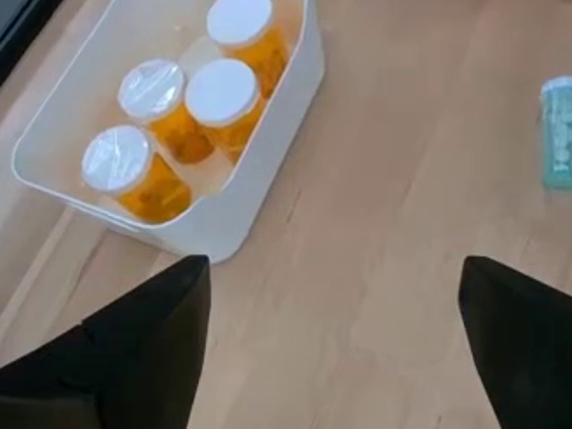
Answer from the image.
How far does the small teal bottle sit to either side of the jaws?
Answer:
right: 16 cm
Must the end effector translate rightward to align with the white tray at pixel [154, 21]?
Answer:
nope
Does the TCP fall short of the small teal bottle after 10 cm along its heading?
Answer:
yep
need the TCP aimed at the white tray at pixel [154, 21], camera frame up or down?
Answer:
up
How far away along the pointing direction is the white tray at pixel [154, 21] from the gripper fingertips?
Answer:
35 cm
